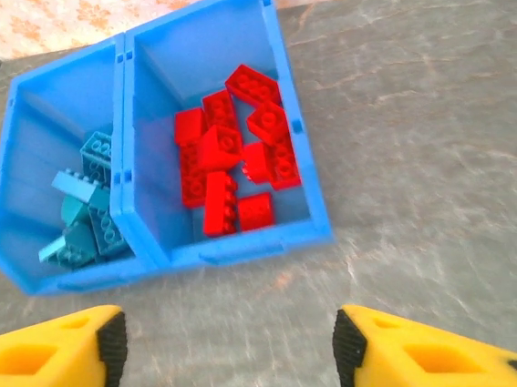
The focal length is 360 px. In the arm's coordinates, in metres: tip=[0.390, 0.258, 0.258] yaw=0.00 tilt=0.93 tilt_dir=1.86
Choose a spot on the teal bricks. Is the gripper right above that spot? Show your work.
Teal bricks: pixel (84, 208)
Spot straight below the gripper: (333, 338)
Offset right in the image ≈ -0.254 m
Offset up in the image ≈ 0.138 m
Image right, in the arm's axes = (cos(yaw), sin(yaw)) = (cos(0.00), sin(0.00)) = (1.000, 0.000)
Image up, in the arm's axes = (-sin(yaw), cos(yaw)) = (0.000, 1.000)
Move = offset right * image right + offset up * image up = -0.254 * (1.000, 0.000) + 0.138 * (0.000, 1.000) = (-0.254, 0.138) m
Target = tip + move = (0.390, 0.258) + (-0.254, 0.138) = (0.136, 0.396) m
Length of the move = sqrt((-0.254)^2 + 0.138^2) = 0.289 m
Lined up (within 0.02 m)? 0.289 >= 0.02, so no
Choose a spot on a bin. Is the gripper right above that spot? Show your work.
Bin: pixel (243, 249)
Spot straight below the gripper: (333, 338)
Offset right in the image ≈ -0.060 m
Offset up in the image ≈ 0.070 m
Image right, in the arm's axes = (cos(yaw), sin(yaw)) = (cos(0.00), sin(0.00)) = (1.000, 0.000)
Image up, in the arm's axes = (-sin(yaw), cos(yaw)) = (0.000, 1.000)
Move = offset right * image right + offset up * image up = -0.060 * (1.000, 0.000) + 0.070 * (0.000, 1.000) = (-0.060, 0.070) m
Target = tip + move = (0.390, 0.258) + (-0.060, 0.070) = (0.330, 0.328) m
Length of the move = sqrt((-0.060)^2 + 0.070^2) = 0.092 m
Lined up (within 0.02 m)? 0.092 >= 0.02, so no
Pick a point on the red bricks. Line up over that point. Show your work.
Red bricks: pixel (230, 154)
Spot straight below the gripper: (333, 338)
Offset right in the image ≈ -0.073 m
Offset up in the image ≈ 0.166 m
Image right, in the arm's axes = (cos(yaw), sin(yaw)) = (cos(0.00), sin(0.00)) = (1.000, 0.000)
Image up, in the arm's axes = (-sin(yaw), cos(yaw)) = (0.000, 1.000)
Move = offset right * image right + offset up * image up = -0.073 * (1.000, 0.000) + 0.166 * (0.000, 1.000) = (-0.073, 0.166) m
Target = tip + move = (0.390, 0.258) + (-0.073, 0.166) = (0.317, 0.424) m
Length of the move = sqrt((-0.073)^2 + 0.166^2) = 0.181 m
Lined up to begin with (within 0.02 m)? 0.181 >= 0.02, so no
